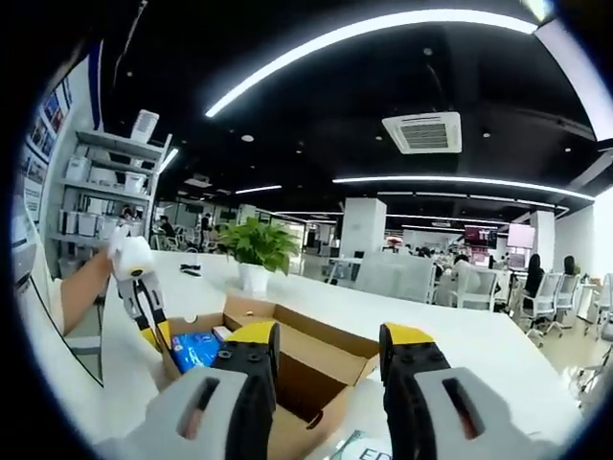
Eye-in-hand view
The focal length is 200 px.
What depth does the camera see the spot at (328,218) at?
The camera is 5.23 m from the spot at (328,218).

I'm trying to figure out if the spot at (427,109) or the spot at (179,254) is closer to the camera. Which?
The spot at (179,254) is closer to the camera.

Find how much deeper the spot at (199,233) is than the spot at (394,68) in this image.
The spot at (199,233) is 3.50 m farther back.

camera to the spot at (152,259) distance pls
Maybe 0.98 m.

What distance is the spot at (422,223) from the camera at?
The camera is 4.99 m from the spot at (422,223).

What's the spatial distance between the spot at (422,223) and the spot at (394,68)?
About 4.32 m.

